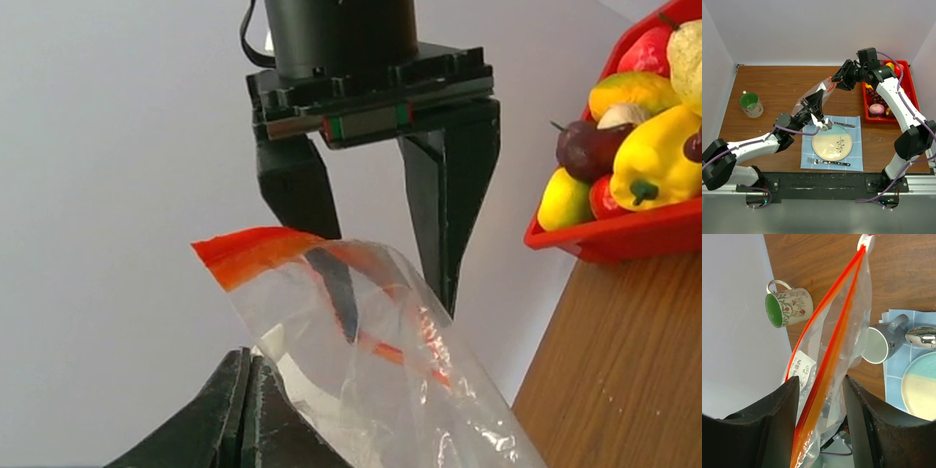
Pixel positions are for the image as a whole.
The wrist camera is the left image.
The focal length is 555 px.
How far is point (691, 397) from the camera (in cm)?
41.1
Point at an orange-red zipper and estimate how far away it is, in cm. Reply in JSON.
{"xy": [246, 254], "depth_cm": 19.1}
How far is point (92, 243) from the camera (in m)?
0.61
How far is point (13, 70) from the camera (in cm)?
60.7
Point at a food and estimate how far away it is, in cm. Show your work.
Location: (650, 158)
Opposite edges: (647, 120), (668, 205)
Span in the image = sqrt((668 - 647)**2 + (205 - 120)**2) = 88 px
Physical span ~ 6.9 cm
Depth = focal length * physical span / span in the image = 555 * 6.9 / 88 = 43.5 cm
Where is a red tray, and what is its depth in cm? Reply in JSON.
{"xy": [628, 231], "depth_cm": 46.4}
